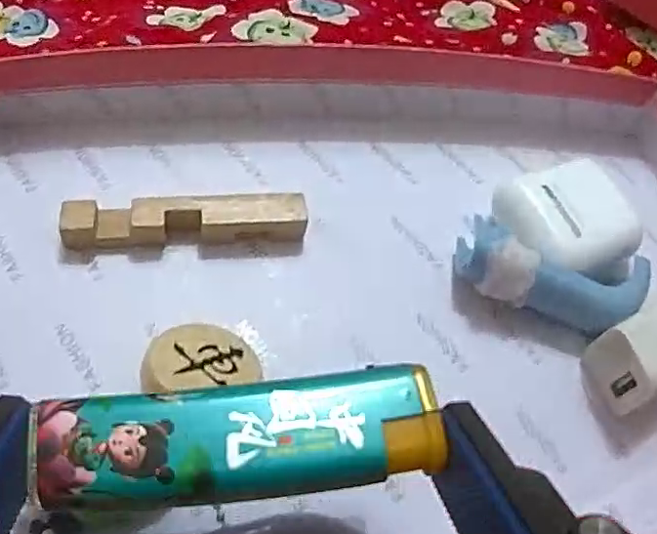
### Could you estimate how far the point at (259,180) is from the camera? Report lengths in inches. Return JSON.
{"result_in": 7.9}

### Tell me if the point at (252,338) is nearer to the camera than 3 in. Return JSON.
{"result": false}

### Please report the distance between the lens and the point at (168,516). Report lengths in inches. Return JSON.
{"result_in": 5.6}

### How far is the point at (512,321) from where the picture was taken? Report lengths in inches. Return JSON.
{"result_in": 7.4}

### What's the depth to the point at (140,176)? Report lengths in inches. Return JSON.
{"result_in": 7.6}

